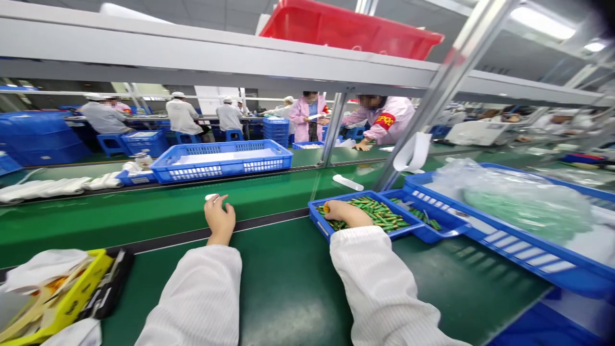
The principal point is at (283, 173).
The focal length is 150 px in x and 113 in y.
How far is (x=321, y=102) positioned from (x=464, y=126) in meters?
1.661

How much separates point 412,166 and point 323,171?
1.655 feet

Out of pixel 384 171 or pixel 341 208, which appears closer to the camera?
pixel 341 208

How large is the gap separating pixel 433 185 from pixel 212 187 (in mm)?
930

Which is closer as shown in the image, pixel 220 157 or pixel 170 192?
pixel 170 192

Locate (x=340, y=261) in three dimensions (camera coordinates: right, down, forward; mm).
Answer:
(95, 196, 251)

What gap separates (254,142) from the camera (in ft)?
3.415

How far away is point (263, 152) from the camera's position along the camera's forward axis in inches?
41.99

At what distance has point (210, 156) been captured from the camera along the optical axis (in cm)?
96.0

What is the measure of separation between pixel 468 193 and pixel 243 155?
108.0 centimetres

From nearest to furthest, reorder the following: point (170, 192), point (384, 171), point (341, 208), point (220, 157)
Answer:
point (341, 208) → point (384, 171) → point (170, 192) → point (220, 157)

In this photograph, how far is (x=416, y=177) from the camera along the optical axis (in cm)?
55.6

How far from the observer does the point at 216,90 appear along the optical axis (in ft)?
13.520

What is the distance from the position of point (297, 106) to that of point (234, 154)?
4.151 ft

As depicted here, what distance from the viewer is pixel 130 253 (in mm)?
347

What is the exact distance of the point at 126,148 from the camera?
271.4cm

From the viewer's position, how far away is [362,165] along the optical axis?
5.059 feet

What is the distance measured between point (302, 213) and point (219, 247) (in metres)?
0.263

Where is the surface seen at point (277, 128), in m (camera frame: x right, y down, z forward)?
(-0.131, -1.235, 3.101)

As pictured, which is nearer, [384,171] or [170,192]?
[384,171]

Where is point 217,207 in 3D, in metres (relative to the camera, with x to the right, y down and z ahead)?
(-0.173, 0.119, 0.390)

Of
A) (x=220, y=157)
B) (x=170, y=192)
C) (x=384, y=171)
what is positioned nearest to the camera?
(x=384, y=171)

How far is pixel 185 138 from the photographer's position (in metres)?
3.389
